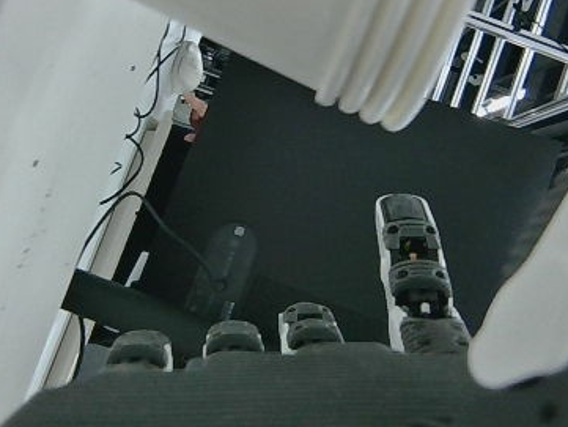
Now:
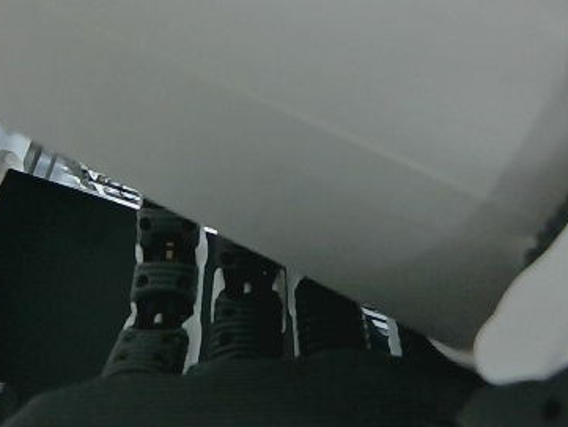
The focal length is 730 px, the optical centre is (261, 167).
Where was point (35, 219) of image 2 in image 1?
[268, 81]
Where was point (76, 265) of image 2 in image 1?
[307, 124]
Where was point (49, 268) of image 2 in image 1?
[282, 126]
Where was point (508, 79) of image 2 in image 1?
out of view
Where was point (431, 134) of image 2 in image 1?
out of view
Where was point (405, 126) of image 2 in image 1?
out of view
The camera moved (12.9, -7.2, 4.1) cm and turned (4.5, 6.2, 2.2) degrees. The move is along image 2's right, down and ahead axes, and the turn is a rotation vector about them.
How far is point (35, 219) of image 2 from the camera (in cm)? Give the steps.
Match in image 1: (268, 81)
Lens distortion: small
With the camera's turn undone = (268, 81) rotated by (-4.5, -6.2, -2.2) degrees = (187, 140)
Parallax in x = 187 - 35 = 152 px
Pixels from centre = 187 - 261 = -74 px
Depth = (focal length × move right - pixels from centre × move ahead) / parallax = (730 × 12.9 - (-74) × 4.1) / 152 = (9417 - (-303.4)) / 152 = 9720.4 / 152 = 63.9 cm
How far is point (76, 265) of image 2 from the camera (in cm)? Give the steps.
Match in image 1: (307, 124)
Lens distortion: small
With the camera's turn undone = (307, 124) rotated by (-4.5, -6.2, -2.2) degrees = (227, 181)
Parallax in x = 227 - 76 = 151 px
Pixels from centre = 227 - 261 = -34 px
Depth = (focal length × move right - pixels from centre × move ahead) / parallax = (730 × 12.9 - (-34) × 4.1) / 151 = (9417 - (-139.4)) / 151 = 9556.4 / 151 = 63.3 cm
